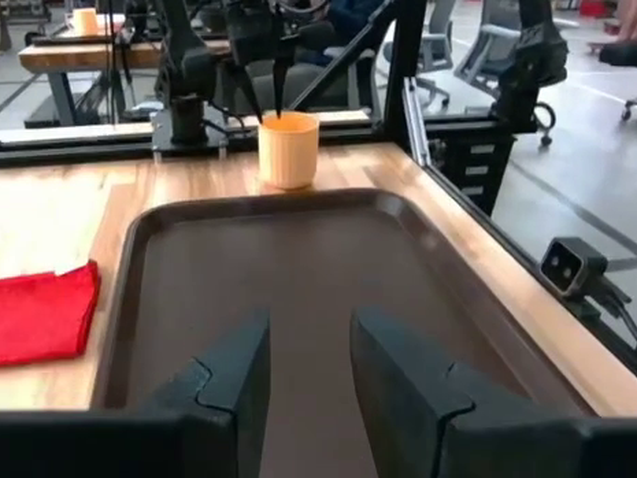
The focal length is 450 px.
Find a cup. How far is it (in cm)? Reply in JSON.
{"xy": [289, 130], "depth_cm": 59.1}
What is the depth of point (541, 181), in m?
2.476
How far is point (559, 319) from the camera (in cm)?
41.9
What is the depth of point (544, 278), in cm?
45.8
